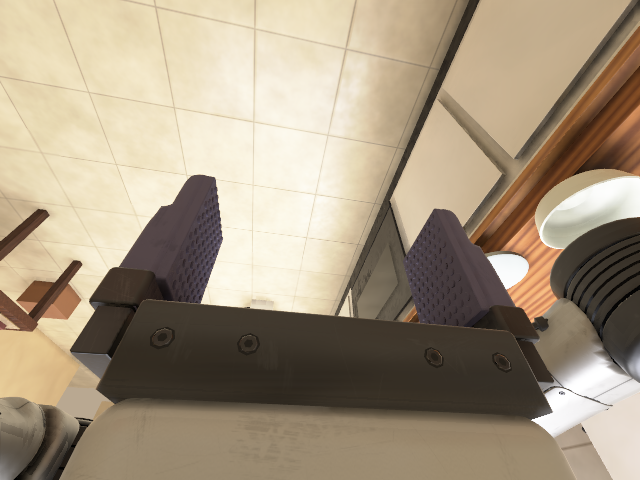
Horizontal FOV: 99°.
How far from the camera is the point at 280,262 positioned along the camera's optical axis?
1.923 metres

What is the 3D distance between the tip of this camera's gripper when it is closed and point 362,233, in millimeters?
1613

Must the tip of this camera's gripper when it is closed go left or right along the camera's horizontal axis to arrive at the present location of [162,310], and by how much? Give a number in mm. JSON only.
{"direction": "left", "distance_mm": 37}

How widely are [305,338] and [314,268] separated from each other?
1.915 meters

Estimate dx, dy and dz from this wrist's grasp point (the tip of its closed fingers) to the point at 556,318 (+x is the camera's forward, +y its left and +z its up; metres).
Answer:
(0.102, -0.200, -0.074)

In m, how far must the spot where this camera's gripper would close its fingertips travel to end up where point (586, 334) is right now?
0.230

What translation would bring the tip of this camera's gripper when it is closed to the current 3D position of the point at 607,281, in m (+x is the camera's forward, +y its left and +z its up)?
(0.069, -0.208, -0.037)

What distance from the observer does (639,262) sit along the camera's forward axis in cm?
19.0

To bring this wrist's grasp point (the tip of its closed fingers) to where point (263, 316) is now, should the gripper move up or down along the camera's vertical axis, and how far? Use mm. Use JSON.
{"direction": "down", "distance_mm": 25}

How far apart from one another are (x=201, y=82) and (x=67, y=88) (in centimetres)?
56.3

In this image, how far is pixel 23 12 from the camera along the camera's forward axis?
0.965m

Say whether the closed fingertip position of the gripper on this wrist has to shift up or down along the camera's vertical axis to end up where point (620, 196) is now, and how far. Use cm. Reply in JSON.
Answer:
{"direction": "up", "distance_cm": 5.5}

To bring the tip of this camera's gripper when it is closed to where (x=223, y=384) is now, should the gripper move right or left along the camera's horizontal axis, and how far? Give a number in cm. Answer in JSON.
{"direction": "left", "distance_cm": 2.0}

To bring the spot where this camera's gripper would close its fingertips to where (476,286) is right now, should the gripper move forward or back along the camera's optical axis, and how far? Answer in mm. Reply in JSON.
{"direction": "back", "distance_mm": 37}

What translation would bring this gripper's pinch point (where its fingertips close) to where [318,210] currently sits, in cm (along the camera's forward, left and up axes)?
(146.1, 1.0, 16.4)

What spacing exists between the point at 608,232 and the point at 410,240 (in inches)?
35.52

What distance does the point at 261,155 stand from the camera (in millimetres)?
1348

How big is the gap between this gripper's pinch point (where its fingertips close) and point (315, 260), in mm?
1782

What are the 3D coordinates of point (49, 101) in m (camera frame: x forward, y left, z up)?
(1.173, 1.156, 0.592)

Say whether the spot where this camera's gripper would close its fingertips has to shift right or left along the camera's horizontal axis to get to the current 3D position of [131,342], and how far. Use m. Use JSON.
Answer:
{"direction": "left", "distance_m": 0.040}
